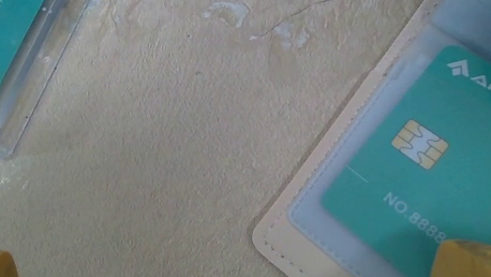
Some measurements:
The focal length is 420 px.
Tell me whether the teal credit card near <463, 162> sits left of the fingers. Nope.
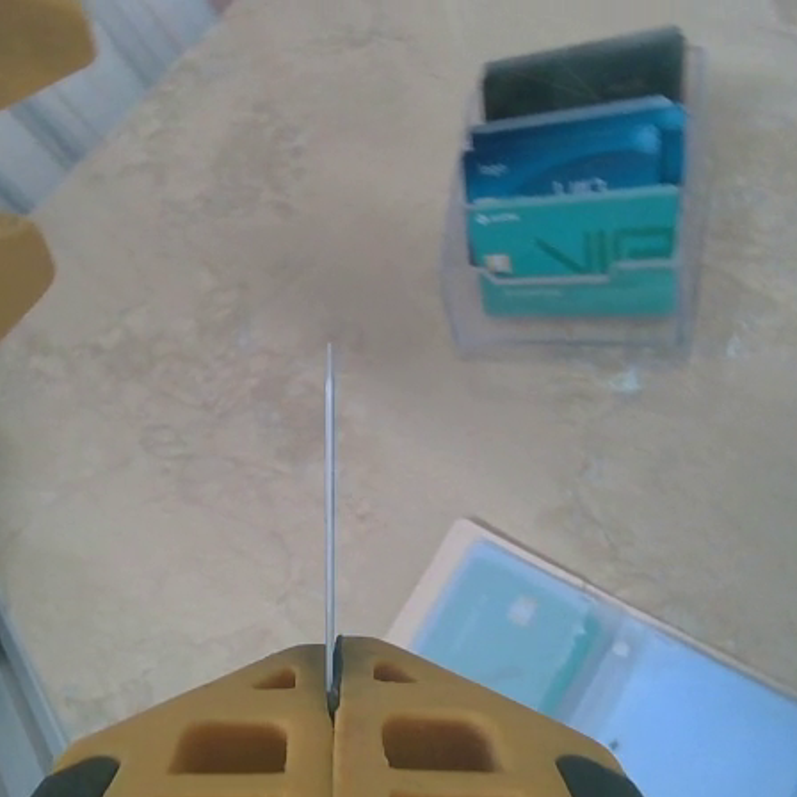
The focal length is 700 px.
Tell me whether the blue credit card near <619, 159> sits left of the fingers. Nope.
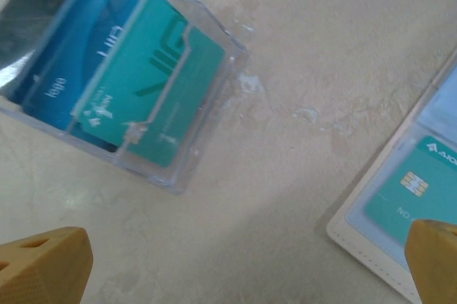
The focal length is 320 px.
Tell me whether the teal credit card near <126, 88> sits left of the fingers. Yep.
